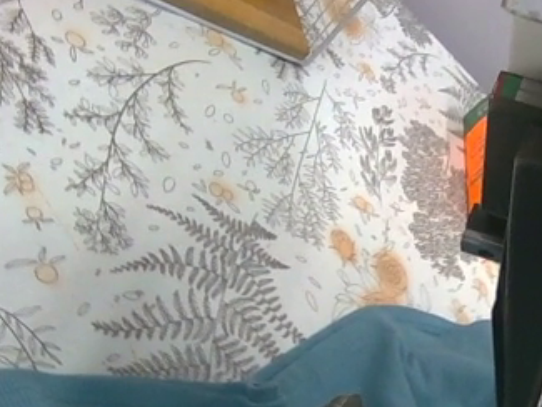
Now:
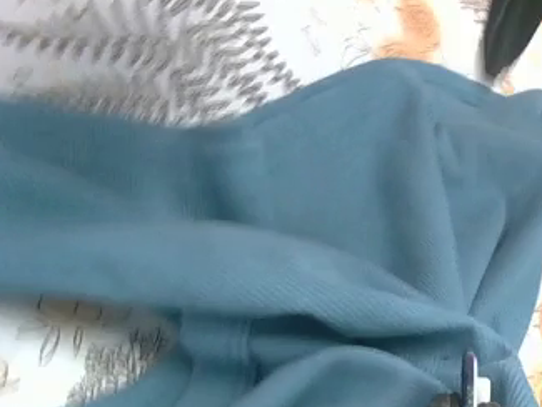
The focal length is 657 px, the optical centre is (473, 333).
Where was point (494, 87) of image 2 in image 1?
[449, 317]
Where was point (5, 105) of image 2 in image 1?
[102, 384]
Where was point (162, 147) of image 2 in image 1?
[205, 402]
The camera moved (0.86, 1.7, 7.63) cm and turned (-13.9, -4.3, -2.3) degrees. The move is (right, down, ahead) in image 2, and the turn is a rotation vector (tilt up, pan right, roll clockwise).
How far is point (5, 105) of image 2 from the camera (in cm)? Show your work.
In image 1: (102, 384)
Lens distortion: too large to triangulate
Depth ~ 18.6 cm
